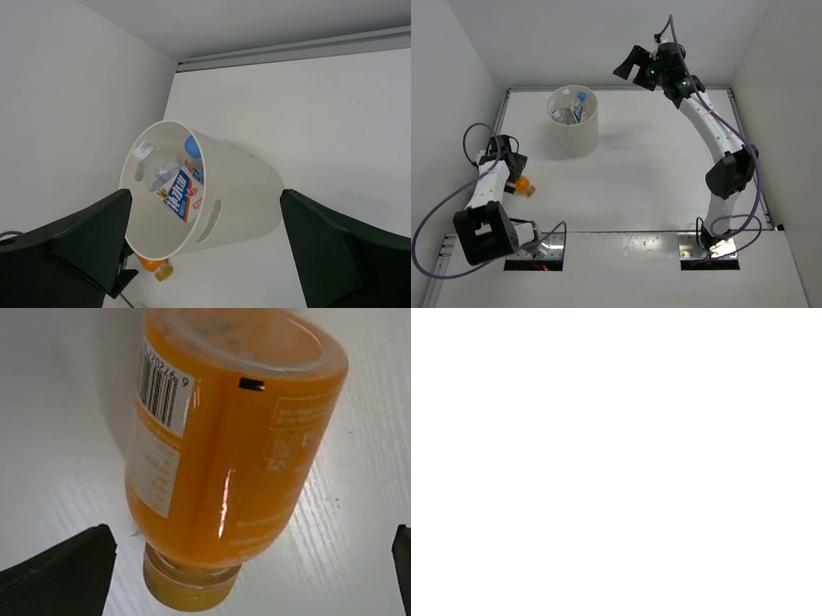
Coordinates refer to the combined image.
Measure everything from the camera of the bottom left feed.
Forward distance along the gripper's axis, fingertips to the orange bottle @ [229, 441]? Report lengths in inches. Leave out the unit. 0.6
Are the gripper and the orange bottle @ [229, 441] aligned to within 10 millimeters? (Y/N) N.
